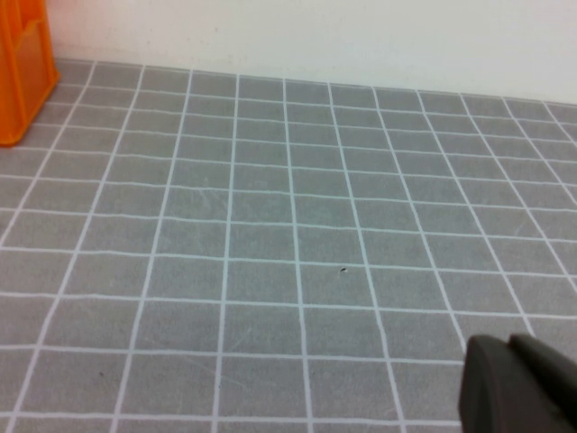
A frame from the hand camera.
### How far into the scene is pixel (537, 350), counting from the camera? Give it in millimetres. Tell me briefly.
The range from the camera to pixel (537, 350) is 105 mm.

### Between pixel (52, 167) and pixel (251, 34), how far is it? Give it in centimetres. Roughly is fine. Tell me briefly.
Pixel (251, 34) and pixel (52, 167) sit about 24 cm from each other.

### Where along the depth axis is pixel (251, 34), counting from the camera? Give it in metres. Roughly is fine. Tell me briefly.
The distance from the camera to pixel (251, 34) is 0.54 m.

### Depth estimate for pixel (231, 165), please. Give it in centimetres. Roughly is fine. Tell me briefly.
Looking through the camera, pixel (231, 165) is about 44 cm away.

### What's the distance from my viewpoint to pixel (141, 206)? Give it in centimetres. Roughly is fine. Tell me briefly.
In this image, the depth of pixel (141, 206) is roughly 39 cm.

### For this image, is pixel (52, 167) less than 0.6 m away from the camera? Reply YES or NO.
YES

